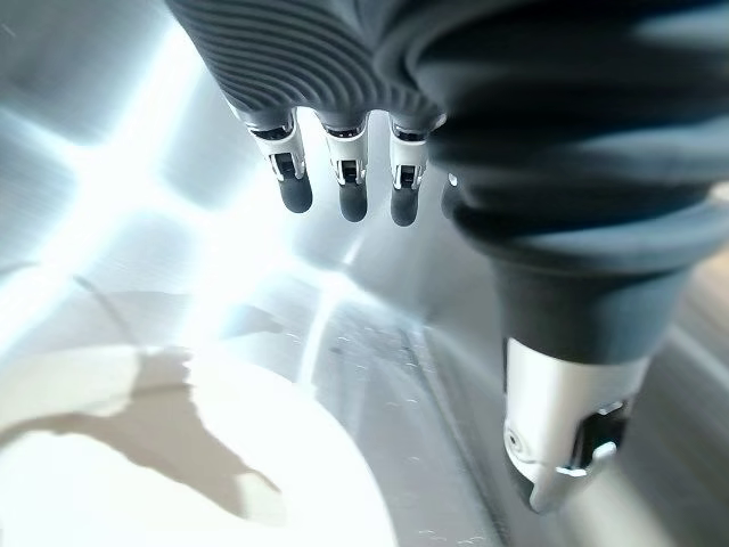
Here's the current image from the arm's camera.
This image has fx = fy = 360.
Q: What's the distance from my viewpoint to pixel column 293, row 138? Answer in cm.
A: 13.8 centimeters
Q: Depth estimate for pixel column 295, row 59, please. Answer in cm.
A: 7.3 centimeters
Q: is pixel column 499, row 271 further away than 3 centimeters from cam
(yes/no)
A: yes
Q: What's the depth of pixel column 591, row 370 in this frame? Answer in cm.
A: 6.5 centimeters
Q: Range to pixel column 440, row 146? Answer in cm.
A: 6.1 centimeters
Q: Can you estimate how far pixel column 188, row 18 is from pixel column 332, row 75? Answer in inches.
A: 1.1 inches
